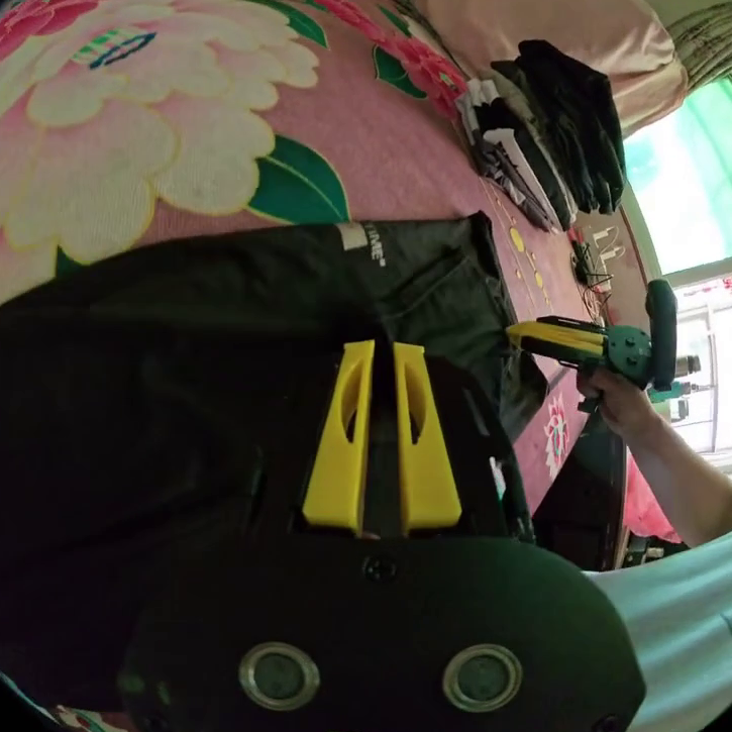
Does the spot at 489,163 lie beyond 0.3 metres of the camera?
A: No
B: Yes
B: Yes
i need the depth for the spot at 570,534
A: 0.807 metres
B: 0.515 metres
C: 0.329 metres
A: 0.807 metres
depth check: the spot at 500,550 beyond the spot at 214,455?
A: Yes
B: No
B: No
